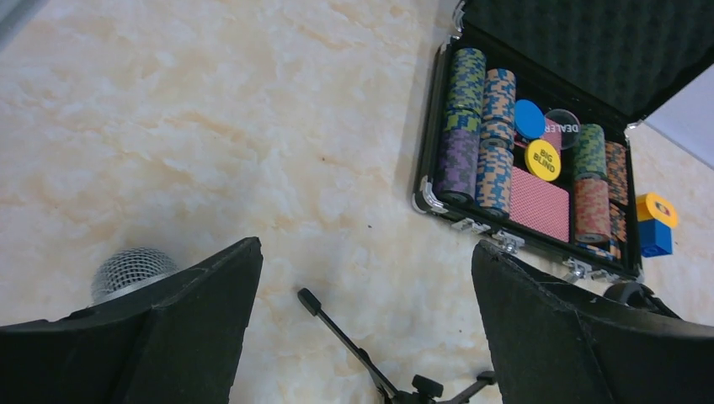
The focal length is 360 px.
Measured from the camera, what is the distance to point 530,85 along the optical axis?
430 mm

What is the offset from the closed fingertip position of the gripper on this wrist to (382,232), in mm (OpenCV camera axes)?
(18, 9, 187)

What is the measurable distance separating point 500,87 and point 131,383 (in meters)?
0.412

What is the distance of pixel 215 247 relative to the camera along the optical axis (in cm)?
27.4

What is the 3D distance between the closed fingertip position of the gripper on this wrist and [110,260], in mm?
166

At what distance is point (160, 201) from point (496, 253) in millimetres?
244

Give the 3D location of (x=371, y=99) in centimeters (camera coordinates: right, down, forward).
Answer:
(0.9, -10.5, 37.5)

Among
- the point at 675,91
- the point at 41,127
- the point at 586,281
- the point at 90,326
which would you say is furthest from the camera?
the point at 675,91

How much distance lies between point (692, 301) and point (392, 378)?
0.479m

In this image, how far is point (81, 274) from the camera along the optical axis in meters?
0.237

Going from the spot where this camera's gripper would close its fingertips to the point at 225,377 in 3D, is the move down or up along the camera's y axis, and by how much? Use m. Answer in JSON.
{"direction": "down", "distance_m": 0.036}

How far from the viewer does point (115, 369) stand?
2.55 inches

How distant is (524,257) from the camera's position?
394 mm

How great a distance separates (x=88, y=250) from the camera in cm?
24.2

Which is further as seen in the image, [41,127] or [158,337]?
[41,127]

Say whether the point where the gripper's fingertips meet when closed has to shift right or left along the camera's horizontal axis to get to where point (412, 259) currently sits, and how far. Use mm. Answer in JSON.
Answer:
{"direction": "right", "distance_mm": 46}

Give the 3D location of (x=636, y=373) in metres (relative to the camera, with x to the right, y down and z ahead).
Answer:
(0.044, 0.028, 0.058)

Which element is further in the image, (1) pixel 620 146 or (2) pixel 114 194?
(1) pixel 620 146

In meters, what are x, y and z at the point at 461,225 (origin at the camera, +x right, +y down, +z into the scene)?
(0.095, 0.023, 0.348)

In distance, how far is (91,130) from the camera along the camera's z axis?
263mm

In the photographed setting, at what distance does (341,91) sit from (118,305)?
1.026 feet

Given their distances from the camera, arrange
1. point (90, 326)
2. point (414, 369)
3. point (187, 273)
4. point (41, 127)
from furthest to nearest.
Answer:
point (414, 369), point (41, 127), point (187, 273), point (90, 326)

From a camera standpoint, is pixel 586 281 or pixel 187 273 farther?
pixel 586 281

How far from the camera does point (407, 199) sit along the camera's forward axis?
1.171 ft

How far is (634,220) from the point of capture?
43.9 cm

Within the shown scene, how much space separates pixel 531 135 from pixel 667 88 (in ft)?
0.661

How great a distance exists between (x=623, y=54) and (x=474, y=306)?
13.89 inches
